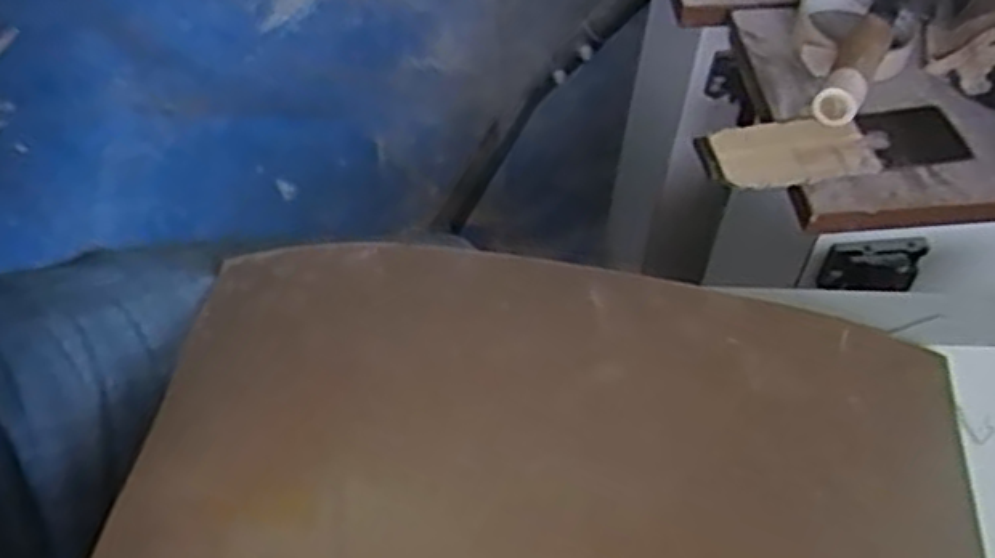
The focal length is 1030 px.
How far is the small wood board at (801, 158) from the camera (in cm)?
68.2
